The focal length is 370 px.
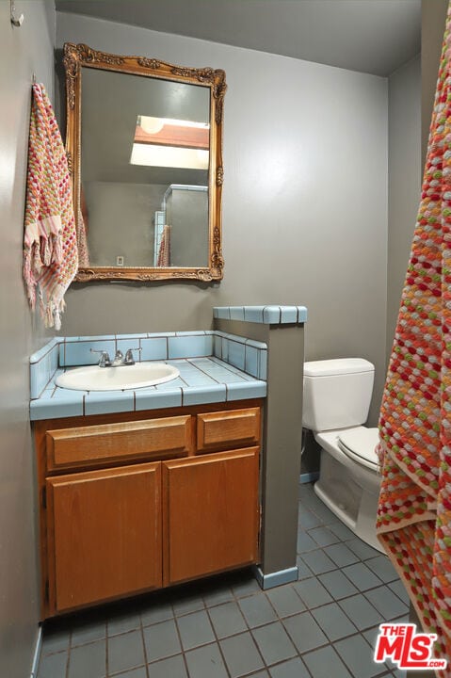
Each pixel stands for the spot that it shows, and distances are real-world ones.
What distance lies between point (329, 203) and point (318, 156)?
278 millimetres

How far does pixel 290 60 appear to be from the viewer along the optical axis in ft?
6.82

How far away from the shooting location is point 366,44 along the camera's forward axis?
2004 millimetres

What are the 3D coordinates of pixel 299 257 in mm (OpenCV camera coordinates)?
(441, -483, 2186)

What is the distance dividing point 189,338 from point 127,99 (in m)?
1.19

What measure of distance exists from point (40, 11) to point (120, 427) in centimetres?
149

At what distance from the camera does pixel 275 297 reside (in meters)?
2.14

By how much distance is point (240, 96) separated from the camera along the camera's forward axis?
1.99 meters

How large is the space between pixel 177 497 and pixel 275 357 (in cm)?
63

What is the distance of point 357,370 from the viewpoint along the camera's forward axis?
2070mm

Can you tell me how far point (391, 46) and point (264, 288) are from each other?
1489 mm

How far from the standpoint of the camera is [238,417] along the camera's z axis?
140 centimetres

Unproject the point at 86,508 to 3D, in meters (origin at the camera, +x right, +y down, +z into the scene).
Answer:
(-0.47, 0.57, 1.23)

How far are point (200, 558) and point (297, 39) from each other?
2.52 meters

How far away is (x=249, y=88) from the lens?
2.01 m

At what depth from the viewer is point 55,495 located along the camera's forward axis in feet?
3.93

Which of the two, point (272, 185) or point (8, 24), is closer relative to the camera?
point (8, 24)

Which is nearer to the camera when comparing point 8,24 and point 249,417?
point 8,24

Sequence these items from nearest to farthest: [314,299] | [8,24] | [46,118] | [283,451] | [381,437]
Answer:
[381,437]
[8,24]
[46,118]
[283,451]
[314,299]

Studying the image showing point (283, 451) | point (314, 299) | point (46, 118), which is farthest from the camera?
point (314, 299)

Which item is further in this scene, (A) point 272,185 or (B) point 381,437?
(A) point 272,185

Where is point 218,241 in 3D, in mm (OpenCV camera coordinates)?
(-35, -521, 1969)

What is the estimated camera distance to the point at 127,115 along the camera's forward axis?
1777 millimetres
